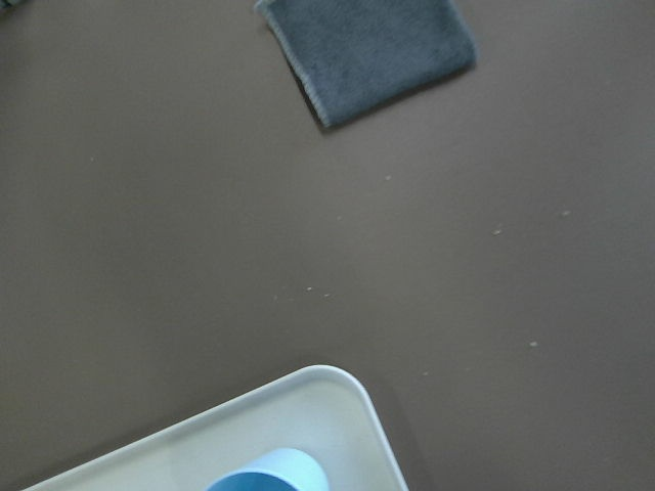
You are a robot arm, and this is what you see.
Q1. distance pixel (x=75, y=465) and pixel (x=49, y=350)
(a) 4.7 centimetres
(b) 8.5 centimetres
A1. b

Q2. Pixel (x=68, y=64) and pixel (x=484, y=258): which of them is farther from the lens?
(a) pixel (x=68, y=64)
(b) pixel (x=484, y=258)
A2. a

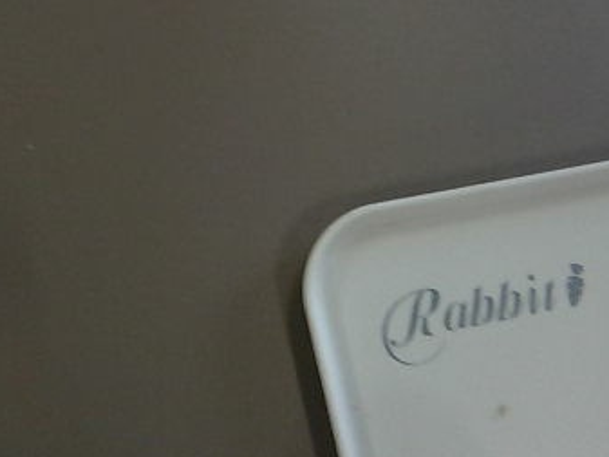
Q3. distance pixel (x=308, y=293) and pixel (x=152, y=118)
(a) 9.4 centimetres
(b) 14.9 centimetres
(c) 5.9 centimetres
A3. a

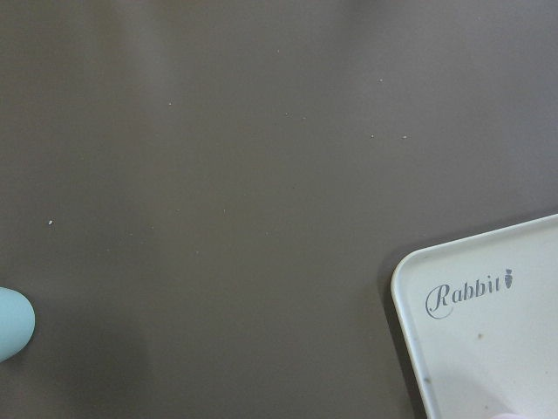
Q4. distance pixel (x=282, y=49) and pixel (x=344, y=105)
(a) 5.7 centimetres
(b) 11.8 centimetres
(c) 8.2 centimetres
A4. c

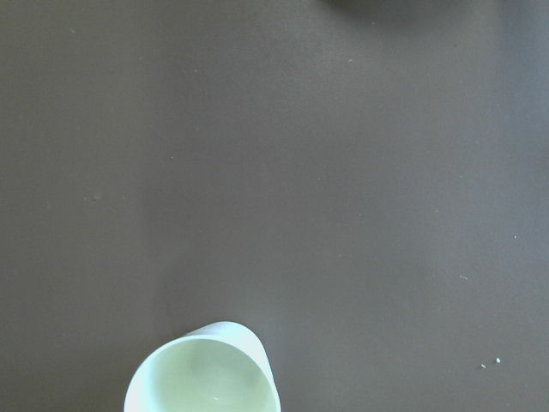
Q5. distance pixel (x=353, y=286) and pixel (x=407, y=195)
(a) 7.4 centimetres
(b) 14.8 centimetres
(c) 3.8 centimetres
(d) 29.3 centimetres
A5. a

